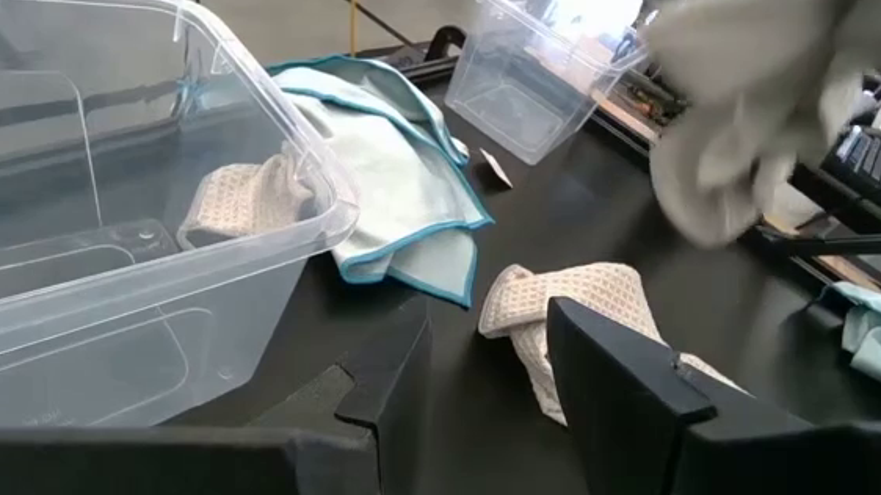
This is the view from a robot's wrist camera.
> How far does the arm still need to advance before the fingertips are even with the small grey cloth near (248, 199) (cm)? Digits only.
17.0
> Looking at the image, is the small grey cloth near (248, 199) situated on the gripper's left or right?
left
